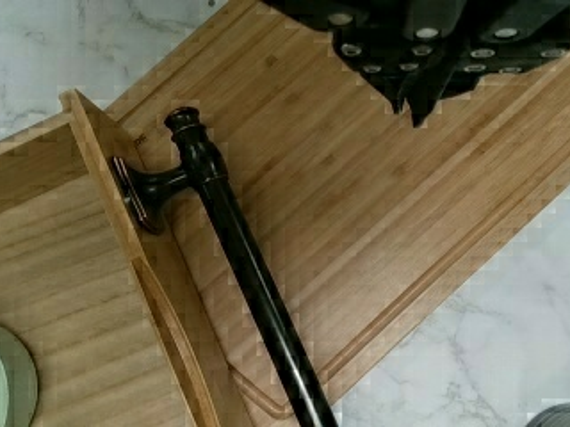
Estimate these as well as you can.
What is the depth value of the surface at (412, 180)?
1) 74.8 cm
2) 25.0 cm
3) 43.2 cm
3

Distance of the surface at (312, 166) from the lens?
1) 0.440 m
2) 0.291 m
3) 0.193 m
1

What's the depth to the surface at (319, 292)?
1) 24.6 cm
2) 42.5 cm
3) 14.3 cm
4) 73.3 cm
2

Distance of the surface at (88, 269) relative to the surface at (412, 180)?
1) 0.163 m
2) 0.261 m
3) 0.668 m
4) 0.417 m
2

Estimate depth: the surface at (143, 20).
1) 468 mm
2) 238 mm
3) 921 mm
1

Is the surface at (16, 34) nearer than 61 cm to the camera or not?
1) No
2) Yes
2

